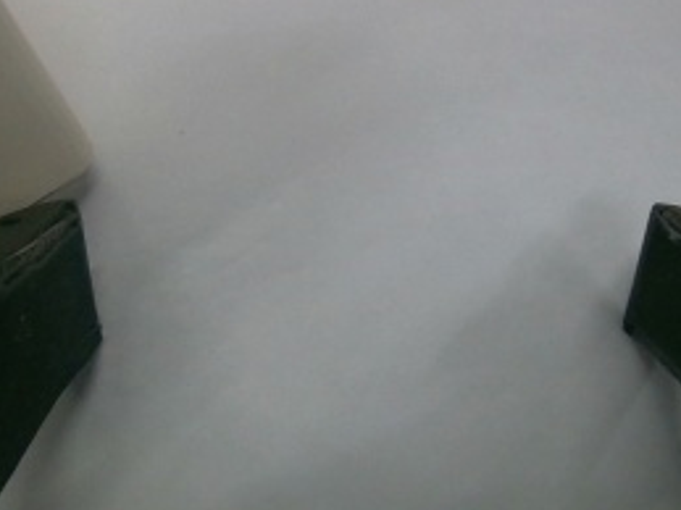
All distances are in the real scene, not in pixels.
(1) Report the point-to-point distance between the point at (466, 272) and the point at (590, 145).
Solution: ~3.9 cm
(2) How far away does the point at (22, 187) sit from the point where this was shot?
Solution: ~9.4 cm
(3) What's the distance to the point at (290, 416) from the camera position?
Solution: ~9.2 cm
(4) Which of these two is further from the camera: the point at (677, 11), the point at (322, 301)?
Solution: the point at (677, 11)
